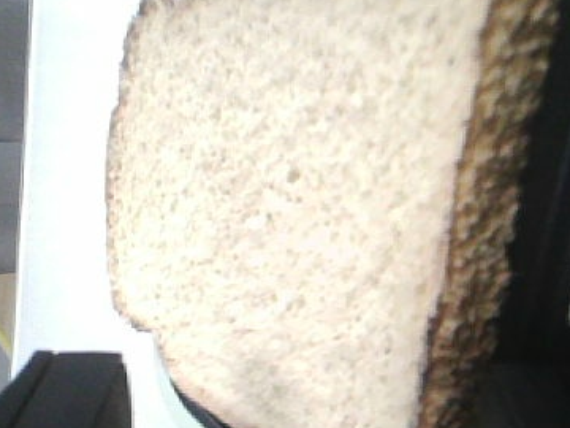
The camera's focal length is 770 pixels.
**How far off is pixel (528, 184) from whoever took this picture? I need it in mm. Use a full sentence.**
The camera sees pixel (528, 184) at a depth of 124 mm.

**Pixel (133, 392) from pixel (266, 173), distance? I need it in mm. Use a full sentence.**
Pixel (133, 392) and pixel (266, 173) sit about 246 mm from each other.

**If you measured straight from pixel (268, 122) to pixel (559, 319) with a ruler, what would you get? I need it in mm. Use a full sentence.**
From pixel (268, 122) to pixel (559, 319) it is 71 mm.

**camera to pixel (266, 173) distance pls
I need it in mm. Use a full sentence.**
The estimated depth of pixel (266, 173) from the camera is 162 mm.

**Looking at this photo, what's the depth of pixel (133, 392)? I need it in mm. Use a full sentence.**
The distance from the camera to pixel (133, 392) is 378 mm.

